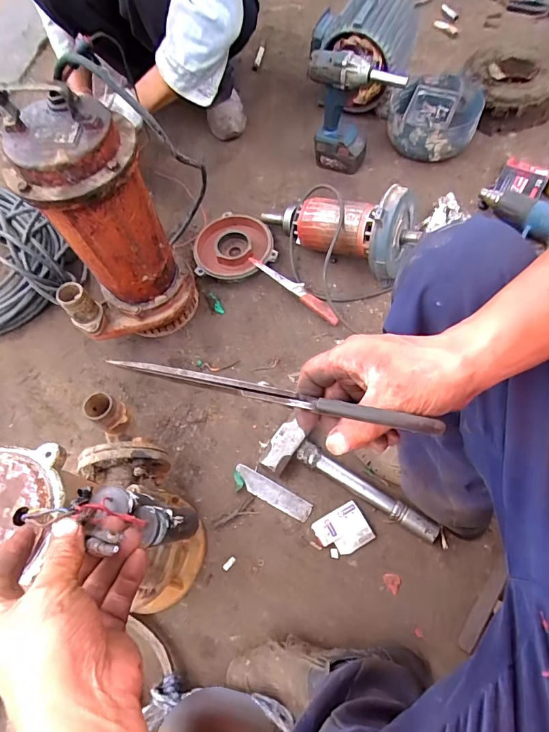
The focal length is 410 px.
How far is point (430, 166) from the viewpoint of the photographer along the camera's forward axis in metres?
1.021

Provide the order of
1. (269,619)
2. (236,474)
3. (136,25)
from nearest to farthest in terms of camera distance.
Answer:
(269,619) → (236,474) → (136,25)

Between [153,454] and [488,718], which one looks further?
[153,454]

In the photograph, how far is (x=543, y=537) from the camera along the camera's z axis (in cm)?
35.9

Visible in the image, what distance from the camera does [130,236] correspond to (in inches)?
26.99

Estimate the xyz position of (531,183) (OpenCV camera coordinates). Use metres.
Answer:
(0.559, -0.393, 0.896)

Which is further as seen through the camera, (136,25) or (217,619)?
(136,25)

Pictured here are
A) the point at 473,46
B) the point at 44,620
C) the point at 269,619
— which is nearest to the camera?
the point at 44,620

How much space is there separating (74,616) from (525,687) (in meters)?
0.342

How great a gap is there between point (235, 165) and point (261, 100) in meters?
0.261

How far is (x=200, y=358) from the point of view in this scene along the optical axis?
34.30 inches

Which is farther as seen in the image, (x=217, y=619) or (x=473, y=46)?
(x=473, y=46)

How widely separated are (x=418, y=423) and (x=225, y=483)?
1.835ft

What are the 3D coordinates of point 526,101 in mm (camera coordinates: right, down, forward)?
(578, -602, 954)

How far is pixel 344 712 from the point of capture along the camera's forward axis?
0.381 metres

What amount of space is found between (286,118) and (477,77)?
1.583 feet

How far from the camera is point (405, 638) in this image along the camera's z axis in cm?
60.9

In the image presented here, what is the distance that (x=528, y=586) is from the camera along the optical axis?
0.370 m

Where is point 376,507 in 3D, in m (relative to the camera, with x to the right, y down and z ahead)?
(0.173, 0.241, 0.686)

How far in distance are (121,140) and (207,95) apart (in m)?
0.448

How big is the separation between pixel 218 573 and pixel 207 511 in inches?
4.09

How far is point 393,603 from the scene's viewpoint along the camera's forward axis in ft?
2.067

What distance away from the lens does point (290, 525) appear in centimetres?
70.1
